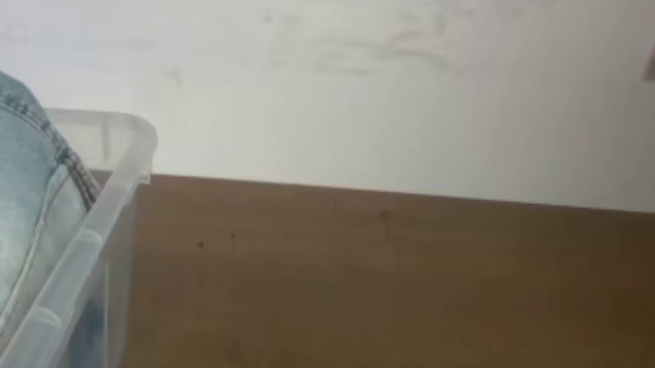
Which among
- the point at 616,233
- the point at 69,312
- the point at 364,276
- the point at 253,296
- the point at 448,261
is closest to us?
the point at 69,312

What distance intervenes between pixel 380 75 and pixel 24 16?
1.064 ft

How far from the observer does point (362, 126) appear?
617mm

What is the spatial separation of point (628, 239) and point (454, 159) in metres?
0.17

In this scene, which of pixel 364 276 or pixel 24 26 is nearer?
pixel 364 276

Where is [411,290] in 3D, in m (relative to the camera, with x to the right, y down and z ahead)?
(0.061, 0.080, 0.482)

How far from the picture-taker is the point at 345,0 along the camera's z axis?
1.870ft

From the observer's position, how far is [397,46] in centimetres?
58.9

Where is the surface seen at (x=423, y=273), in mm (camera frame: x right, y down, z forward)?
(73, 70, 509)

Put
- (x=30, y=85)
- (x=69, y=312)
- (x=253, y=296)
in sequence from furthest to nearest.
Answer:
(x=30, y=85)
(x=253, y=296)
(x=69, y=312)

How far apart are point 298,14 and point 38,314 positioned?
0.44 m

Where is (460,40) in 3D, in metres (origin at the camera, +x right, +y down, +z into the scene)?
(0.112, -0.123, 0.593)

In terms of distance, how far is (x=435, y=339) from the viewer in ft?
1.41

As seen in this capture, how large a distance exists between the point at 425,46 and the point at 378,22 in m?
0.05

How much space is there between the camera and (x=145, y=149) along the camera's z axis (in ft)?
1.01

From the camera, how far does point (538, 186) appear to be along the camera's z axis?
2.147ft

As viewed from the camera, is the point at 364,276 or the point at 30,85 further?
the point at 30,85

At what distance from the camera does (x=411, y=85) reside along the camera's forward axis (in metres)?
0.60

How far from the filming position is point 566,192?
0.66 m

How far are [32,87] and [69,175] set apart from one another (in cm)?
35.5

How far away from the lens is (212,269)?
46.9 cm

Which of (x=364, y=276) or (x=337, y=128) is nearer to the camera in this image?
(x=364, y=276)

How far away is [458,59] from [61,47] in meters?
0.36
